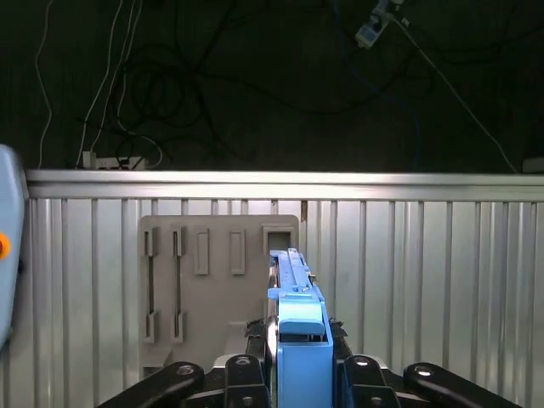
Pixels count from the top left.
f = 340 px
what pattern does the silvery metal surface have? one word ribbed
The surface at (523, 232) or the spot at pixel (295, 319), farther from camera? the surface at (523, 232)
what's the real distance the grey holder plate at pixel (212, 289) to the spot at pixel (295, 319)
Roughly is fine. approximately 0.3 m
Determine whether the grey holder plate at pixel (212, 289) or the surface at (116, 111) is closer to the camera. the grey holder plate at pixel (212, 289)
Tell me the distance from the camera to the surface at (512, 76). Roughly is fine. approximately 1.3 m
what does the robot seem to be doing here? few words handling a blue part near a slotted plate
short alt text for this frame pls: wrist-cam view of a robot workcell
